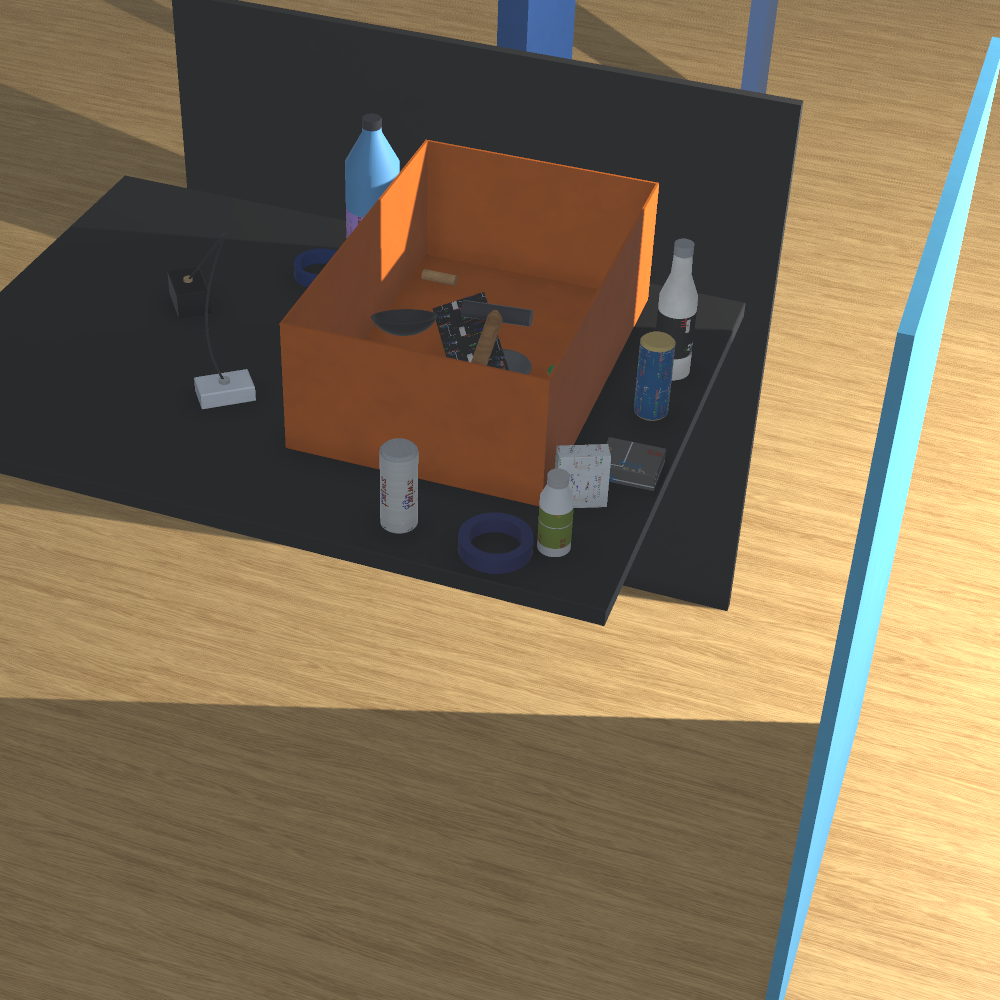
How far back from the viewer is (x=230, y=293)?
3.070 meters

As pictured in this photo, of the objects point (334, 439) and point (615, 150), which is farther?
point (615, 150)

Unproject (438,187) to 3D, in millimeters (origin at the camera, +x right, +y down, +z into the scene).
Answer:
(-104, -526, 3095)

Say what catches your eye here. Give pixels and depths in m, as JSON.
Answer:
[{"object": "cylinder", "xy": [439, 277], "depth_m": 3.100}, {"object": "can", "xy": [399, 485], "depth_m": 2.531}]

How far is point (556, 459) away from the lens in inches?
102.95

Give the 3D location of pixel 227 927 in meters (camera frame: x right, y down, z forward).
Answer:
(-0.468, 0.734, 3.159)

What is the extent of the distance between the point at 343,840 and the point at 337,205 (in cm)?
121.2

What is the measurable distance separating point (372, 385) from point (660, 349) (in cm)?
44.3

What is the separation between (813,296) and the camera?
4833 mm

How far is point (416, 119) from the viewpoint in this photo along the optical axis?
3.395m

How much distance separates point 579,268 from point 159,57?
124.27 inches

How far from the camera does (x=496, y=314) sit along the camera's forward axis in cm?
285.9

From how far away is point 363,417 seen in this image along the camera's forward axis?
2.655 meters

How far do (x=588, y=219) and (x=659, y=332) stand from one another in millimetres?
352

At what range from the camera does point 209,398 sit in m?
2.798

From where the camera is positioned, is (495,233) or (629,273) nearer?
(629,273)

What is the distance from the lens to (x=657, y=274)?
341.9cm
